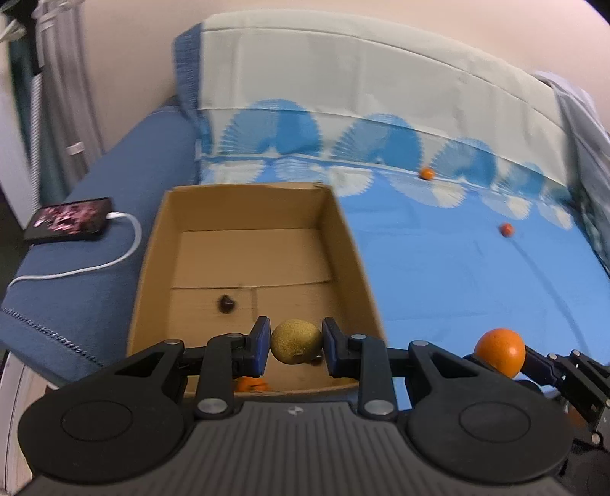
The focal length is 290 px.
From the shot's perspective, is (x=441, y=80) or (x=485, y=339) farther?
(x=441, y=80)

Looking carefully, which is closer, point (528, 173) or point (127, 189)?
point (127, 189)

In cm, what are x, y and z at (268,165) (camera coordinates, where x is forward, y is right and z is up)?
(71.4, -7.7, 23.2)

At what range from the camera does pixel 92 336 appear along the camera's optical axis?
0.845 ft

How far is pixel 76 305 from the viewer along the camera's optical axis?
256mm

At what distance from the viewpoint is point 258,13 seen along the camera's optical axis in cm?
49.8

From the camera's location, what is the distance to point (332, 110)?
64.3 cm

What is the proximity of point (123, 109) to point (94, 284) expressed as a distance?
0.816 metres

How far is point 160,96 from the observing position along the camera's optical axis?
75.4 centimetres

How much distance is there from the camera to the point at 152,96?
75.0 cm

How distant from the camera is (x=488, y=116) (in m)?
0.625

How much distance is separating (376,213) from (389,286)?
20.0cm

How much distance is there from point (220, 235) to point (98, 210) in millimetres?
227

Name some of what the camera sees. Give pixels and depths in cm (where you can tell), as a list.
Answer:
- folded dark blue blanket [95, 243]: 30.8 cm
- small dark fruit [225, 304]: 39.6 cm
- phone [68, 224]: 29.8 cm
- white cable [95, 267]
- open cardboard box [343, 236]: 41.4 cm
- bed [438, 267]: 52.9 cm

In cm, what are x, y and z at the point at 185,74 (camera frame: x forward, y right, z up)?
(56.3, -28.2, 45.1)

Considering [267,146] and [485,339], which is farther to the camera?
[267,146]

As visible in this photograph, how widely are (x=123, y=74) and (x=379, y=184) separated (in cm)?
90.1

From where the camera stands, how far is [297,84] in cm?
60.2
